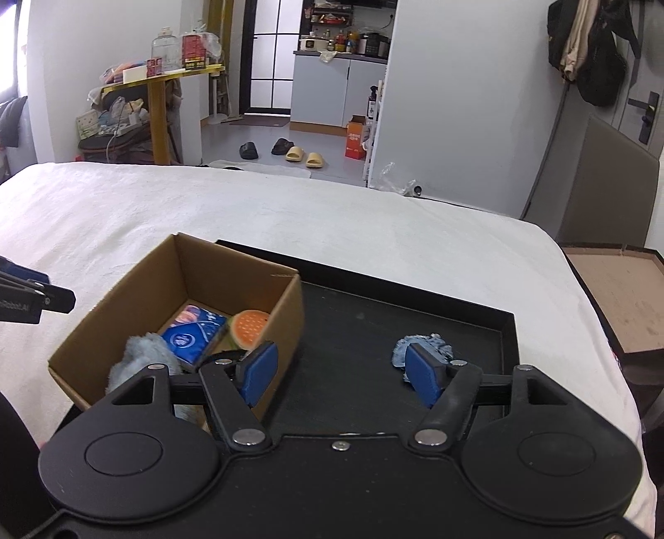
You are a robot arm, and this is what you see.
How far is the surface at (234, 134) from the surface at (247, 312)?
[A] 2.598 m
[B] 4.967 m
[A]

What's the camera-distance offset of the surface at (86, 374) beyond the surface at (225, 423)?
[A] 0.137 m
[B] 0.273 m
[A]

Checking: how far is the surface at (180, 321) from my camera right now?
[A] 0.292 m
[B] 1.182 m
[C] 0.588 m
[A]

Work out how far the surface at (234, 134) is from the camera's viewpoint.
[A] 2.419 m
[B] 4.623 m
[A]

Looking at this photo, what's the depth of the surface at (387, 382)?
[A] 0.307 m
[B] 0.463 m
[A]

